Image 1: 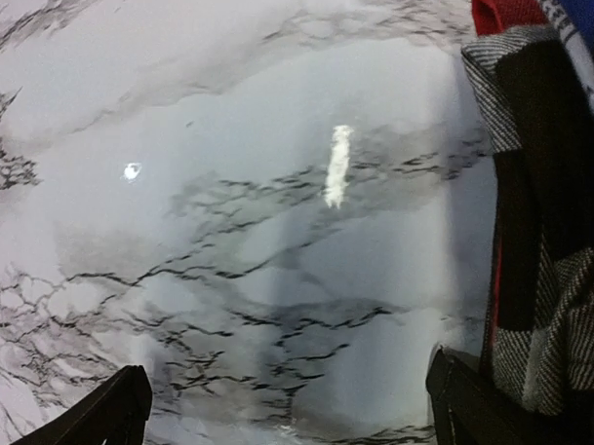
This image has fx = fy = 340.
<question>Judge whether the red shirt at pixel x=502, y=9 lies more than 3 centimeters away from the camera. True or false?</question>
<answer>True</answer>
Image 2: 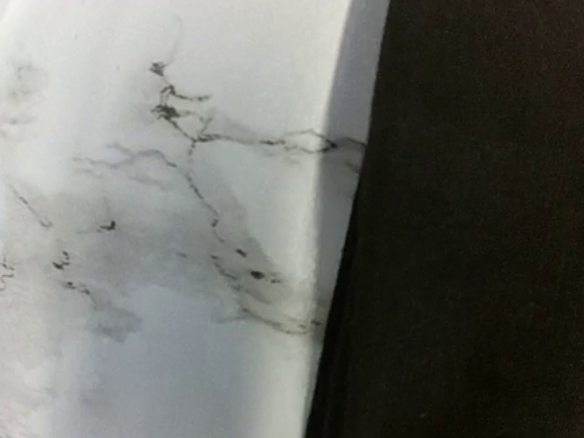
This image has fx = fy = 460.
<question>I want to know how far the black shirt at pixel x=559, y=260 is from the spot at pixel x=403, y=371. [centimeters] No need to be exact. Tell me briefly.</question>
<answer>Approximately 4 centimeters.</answer>
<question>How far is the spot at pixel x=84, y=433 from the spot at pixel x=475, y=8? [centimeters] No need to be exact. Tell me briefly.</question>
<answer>roughly 13 centimeters</answer>
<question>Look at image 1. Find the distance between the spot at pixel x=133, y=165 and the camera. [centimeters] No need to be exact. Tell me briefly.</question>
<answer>11 centimeters or so.</answer>
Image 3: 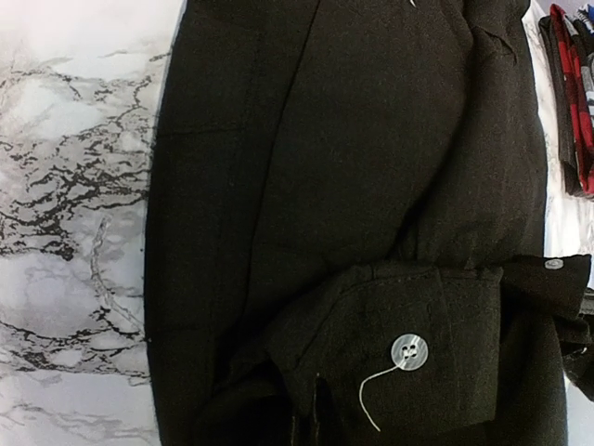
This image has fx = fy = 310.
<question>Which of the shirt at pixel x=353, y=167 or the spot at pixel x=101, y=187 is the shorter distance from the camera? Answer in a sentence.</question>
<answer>The spot at pixel x=101, y=187 is in front.</answer>
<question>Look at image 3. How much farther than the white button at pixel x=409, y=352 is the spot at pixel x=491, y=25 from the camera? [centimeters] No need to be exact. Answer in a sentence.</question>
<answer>The spot at pixel x=491, y=25 is 4 centimeters farther back.</answer>
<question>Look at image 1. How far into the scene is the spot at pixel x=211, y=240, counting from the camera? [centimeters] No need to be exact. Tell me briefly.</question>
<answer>Close to 11 centimeters.</answer>
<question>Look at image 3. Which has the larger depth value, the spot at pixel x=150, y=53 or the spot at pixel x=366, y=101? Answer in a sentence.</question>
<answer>That would be the spot at pixel x=366, y=101.</answer>
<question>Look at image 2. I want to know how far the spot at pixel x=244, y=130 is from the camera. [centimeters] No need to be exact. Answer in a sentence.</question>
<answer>It's roughly 9 centimeters from the lens.</answer>
